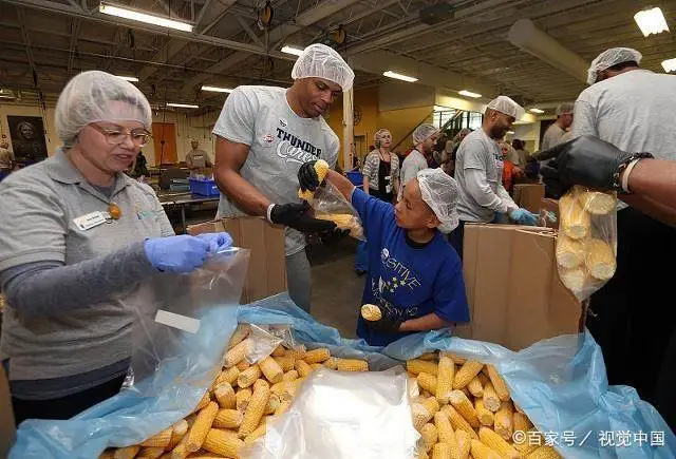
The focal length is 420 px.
Along the optical axis, what's the offset from the blue latex glove at (176,252) to the cardboard box at (514,287)? Measure in millimetres.
Answer: 513 mm
Does the camera see the black glove at (584,165) from a shorter distance than point (554,313)? Write 1 for yes and 0 for no.
Answer: 1
I'd like to know the distance between the cardboard box at (514,287) and the black glove at (584,165). Measure in millimetres.
Answer: 499 mm
